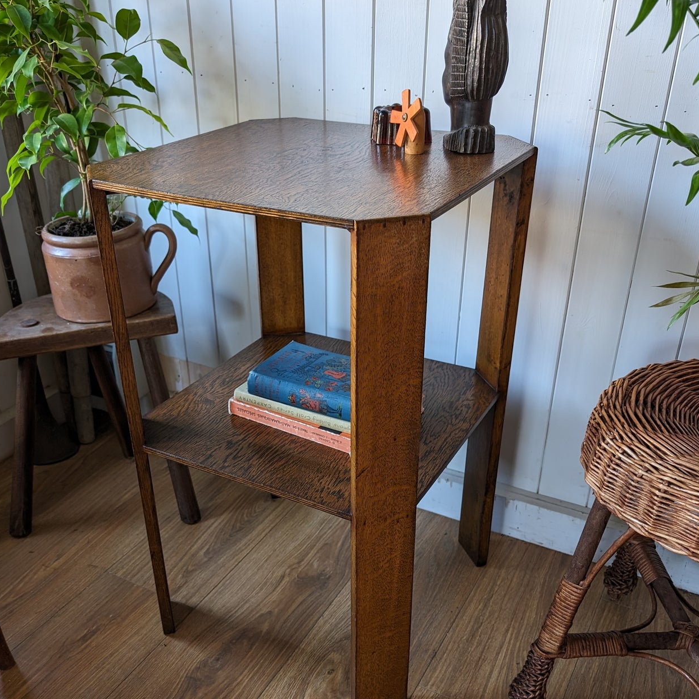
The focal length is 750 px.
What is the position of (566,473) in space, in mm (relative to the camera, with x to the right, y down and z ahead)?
(464, 266, 1611)

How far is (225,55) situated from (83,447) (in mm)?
1095

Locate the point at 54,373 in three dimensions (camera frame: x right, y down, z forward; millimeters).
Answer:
(-826, 66, 2063)

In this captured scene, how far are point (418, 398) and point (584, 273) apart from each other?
1.85ft

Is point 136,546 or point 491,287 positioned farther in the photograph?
point 136,546

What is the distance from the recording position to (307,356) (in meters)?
1.42

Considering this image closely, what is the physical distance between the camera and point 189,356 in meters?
2.01

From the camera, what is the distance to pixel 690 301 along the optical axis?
0.95 m

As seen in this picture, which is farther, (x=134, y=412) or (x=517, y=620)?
(x=517, y=620)

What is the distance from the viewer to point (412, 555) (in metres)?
1.15

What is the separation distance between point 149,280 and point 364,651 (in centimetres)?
87

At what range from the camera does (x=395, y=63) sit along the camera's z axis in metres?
1.43

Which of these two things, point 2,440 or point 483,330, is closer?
point 483,330

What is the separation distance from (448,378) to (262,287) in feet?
1.43

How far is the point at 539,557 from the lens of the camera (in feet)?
5.45

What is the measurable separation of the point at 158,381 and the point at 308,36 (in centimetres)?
79

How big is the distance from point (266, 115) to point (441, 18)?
0.44m

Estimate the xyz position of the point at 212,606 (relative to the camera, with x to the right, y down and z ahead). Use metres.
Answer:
(-0.28, 0.53, 1.53)

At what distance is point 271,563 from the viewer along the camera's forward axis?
64.4 inches

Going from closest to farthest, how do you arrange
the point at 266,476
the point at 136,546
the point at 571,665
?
the point at 266,476 → the point at 571,665 → the point at 136,546

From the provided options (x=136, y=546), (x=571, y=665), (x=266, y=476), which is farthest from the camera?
(x=136, y=546)

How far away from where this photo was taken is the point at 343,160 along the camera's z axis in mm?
1149

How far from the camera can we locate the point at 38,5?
1.36 metres
